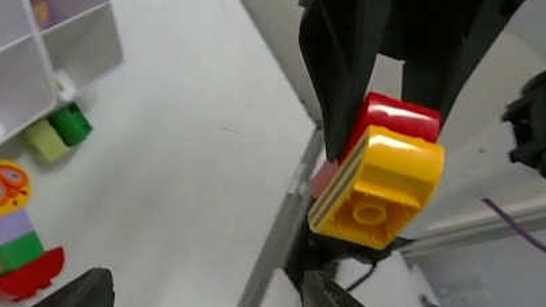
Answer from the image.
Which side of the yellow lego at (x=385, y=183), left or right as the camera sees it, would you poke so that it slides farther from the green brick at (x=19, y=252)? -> left
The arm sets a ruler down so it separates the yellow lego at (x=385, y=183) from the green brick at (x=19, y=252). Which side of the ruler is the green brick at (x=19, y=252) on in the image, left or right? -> left
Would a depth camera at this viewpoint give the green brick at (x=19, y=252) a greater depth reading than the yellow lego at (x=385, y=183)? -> yes
